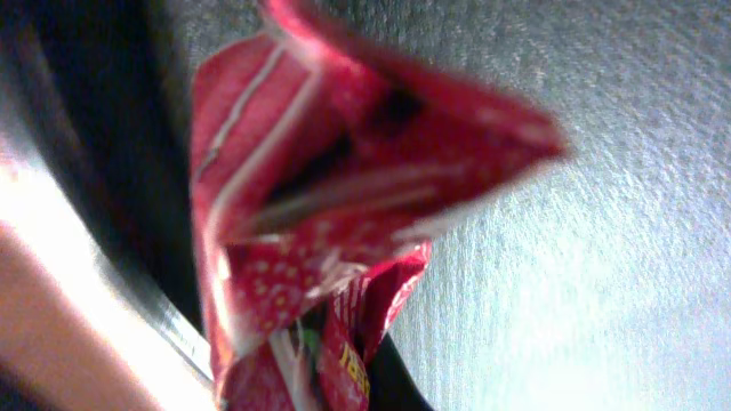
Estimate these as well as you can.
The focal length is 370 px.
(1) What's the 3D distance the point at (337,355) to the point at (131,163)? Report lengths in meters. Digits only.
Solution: 0.062
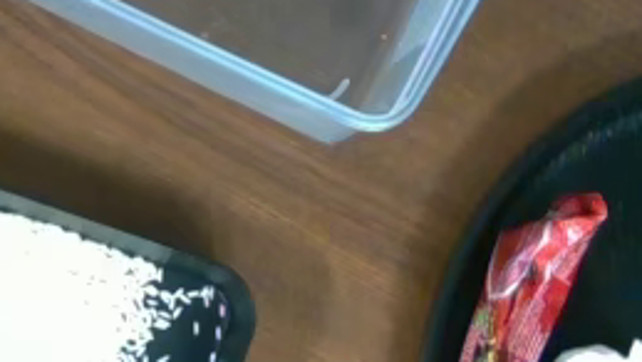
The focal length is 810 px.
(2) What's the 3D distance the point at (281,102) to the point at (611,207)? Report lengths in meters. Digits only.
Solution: 0.190
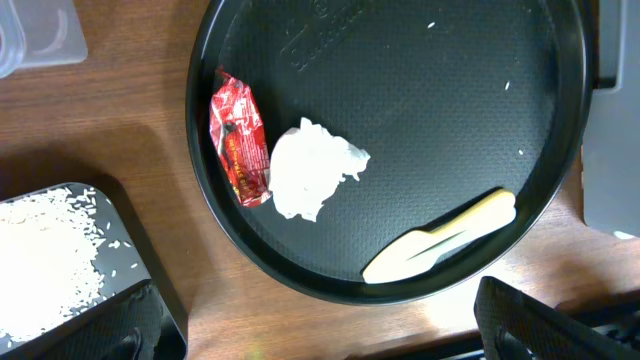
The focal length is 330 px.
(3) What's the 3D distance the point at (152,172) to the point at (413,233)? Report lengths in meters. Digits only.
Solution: 0.251
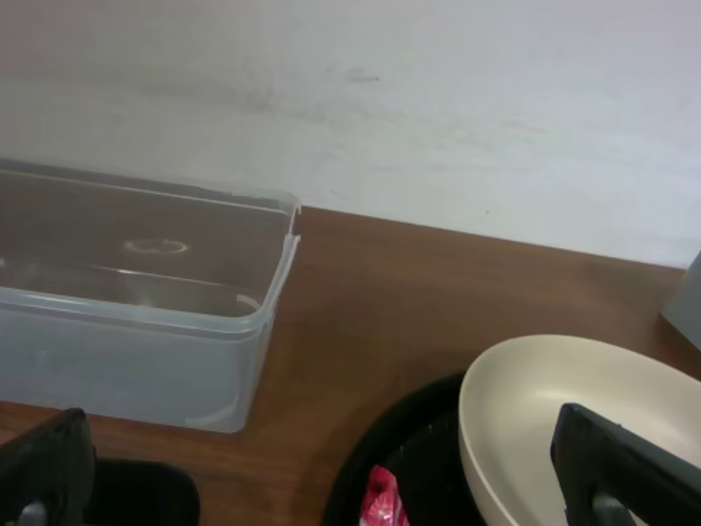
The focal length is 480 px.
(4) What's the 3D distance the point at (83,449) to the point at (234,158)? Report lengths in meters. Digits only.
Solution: 0.553
